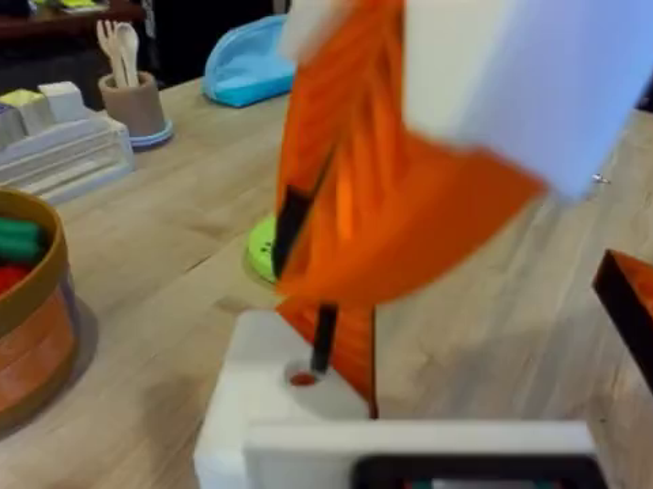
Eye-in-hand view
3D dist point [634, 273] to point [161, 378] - 300 mm
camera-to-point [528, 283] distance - 435 mm
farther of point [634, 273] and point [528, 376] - point [528, 376]
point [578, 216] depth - 528 mm
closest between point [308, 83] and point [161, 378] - point [308, 83]
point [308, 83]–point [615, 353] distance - 349 mm
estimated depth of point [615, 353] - 372 mm
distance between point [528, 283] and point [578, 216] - 149 mm
